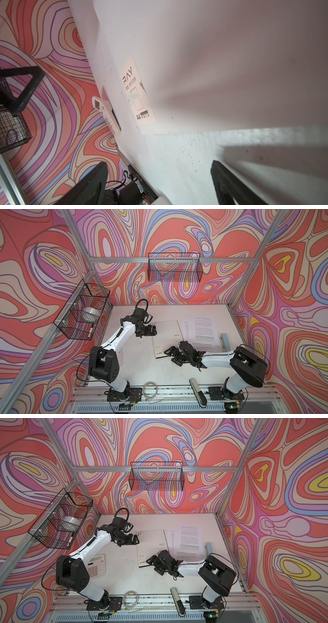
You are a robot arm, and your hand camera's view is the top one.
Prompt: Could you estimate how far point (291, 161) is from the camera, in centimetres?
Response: roughly 6.3 cm

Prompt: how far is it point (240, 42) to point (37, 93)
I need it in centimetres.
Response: roughly 68.0 cm

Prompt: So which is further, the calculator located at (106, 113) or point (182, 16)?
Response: the calculator located at (106, 113)

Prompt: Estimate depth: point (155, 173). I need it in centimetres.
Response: roughly 24.1 cm

